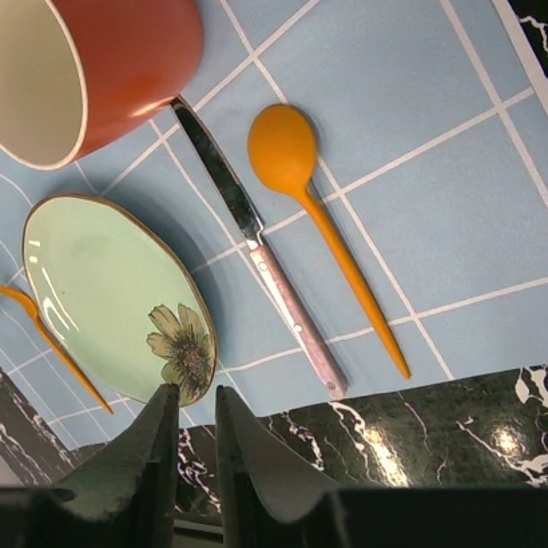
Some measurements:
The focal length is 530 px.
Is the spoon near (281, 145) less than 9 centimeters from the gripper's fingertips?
no
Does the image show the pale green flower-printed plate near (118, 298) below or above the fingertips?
above
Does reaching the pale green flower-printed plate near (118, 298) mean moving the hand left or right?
left
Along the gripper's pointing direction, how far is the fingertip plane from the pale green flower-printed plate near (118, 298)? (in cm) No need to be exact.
approx. 21 centimeters
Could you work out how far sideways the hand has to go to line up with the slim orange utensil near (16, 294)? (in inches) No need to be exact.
left: 7 inches
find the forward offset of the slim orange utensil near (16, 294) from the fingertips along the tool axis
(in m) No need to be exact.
approx. 0.29 meters
